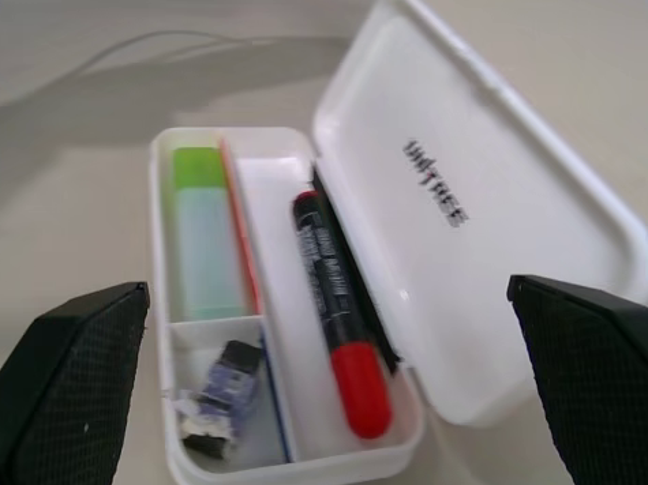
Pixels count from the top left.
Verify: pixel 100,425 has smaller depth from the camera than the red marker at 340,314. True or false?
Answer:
True.
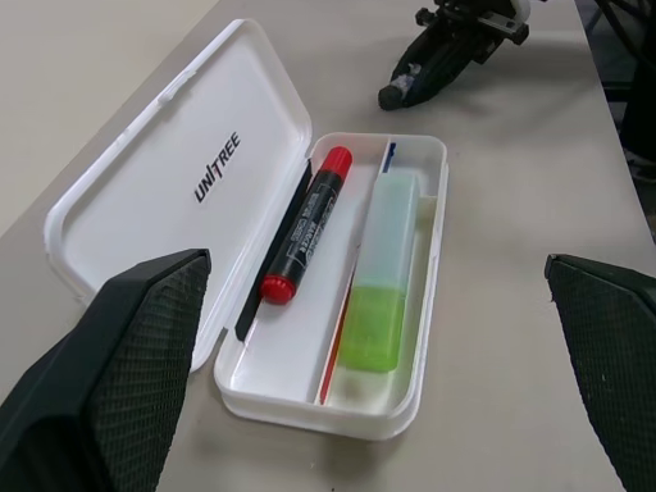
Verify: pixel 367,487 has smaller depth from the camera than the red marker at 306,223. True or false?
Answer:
True.
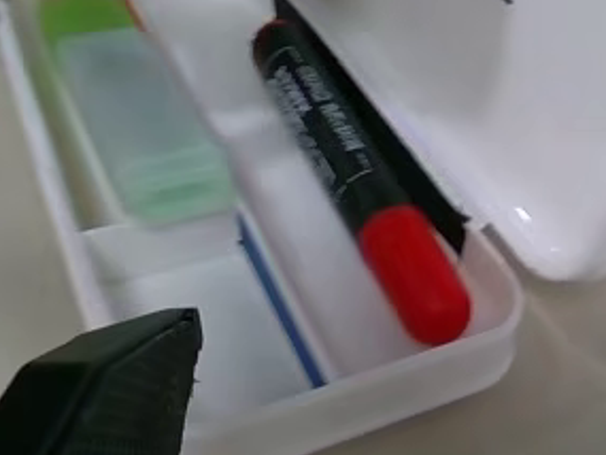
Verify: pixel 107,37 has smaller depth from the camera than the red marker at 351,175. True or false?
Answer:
False.
